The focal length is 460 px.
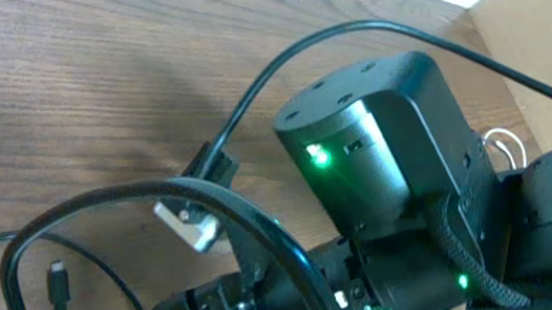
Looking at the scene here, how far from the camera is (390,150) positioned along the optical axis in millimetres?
166

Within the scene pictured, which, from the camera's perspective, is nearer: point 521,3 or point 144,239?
point 144,239

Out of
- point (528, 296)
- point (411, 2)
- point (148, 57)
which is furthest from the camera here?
point (411, 2)

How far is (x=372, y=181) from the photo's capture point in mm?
171

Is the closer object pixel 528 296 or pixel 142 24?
pixel 528 296

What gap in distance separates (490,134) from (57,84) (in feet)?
2.191

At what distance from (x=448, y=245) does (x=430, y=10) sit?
32.06 inches

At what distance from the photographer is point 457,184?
16.3 cm

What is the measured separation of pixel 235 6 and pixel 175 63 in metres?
0.131

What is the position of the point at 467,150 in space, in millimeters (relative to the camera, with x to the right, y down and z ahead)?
(78, -2, 178)

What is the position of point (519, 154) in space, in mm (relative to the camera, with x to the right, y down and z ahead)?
(457, -2, 808)

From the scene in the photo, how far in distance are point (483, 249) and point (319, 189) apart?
0.217ft

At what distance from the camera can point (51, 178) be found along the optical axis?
362mm

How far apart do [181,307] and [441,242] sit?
0.114 metres

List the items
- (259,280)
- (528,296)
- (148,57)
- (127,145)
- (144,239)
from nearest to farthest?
(528,296) < (259,280) < (144,239) < (127,145) < (148,57)

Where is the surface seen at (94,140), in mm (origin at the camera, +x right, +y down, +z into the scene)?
(-141, -11, 393)

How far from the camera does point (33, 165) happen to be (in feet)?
1.179

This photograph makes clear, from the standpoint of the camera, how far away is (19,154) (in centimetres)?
35.9

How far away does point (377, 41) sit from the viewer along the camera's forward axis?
27.89 inches

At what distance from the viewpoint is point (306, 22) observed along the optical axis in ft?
2.056

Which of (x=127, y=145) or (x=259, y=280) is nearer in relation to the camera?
(x=259, y=280)

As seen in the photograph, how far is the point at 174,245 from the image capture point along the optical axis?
15.18 inches

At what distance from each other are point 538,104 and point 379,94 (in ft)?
2.846
